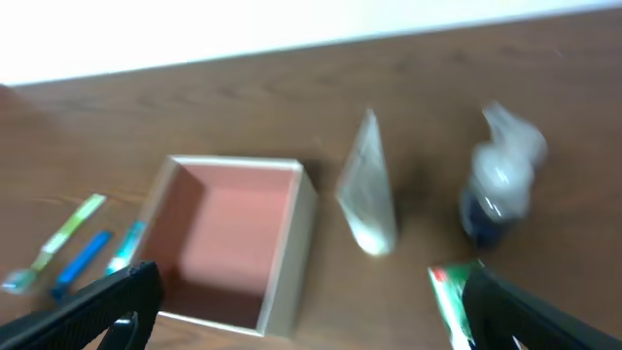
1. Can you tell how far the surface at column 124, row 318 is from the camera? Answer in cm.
about 8.2 cm
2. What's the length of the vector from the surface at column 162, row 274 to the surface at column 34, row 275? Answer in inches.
about 9.9 in
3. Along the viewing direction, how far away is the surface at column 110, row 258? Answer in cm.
about 49.1 cm
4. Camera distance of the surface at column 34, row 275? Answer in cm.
about 51.1 cm
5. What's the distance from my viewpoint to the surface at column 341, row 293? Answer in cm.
about 38.2 cm
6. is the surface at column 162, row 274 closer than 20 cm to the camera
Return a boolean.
false
